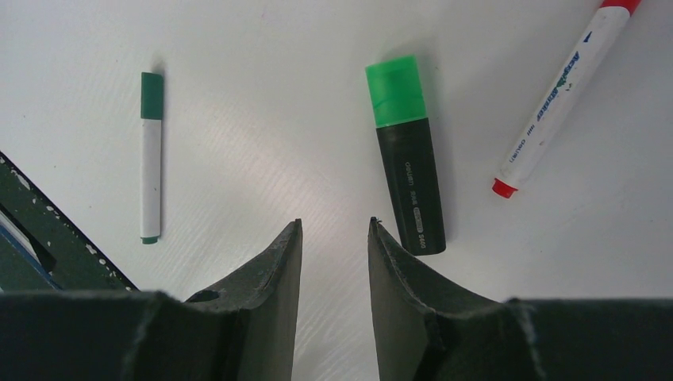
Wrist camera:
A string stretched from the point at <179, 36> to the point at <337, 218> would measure 16 centimetres.
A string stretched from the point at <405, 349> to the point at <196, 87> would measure 21 centimetres.
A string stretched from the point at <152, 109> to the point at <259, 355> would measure 22 centimetres.
